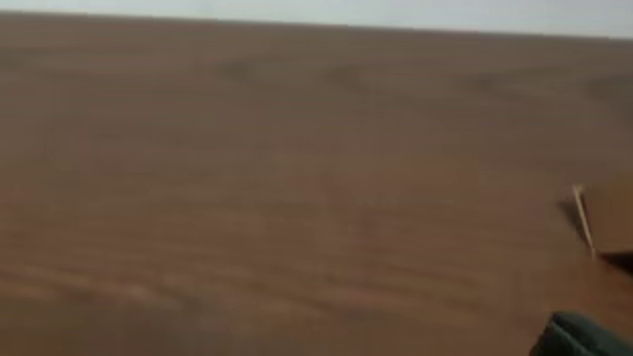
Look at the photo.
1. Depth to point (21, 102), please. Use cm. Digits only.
45.8
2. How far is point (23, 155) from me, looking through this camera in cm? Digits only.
40.9
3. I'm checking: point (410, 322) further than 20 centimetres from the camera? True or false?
true
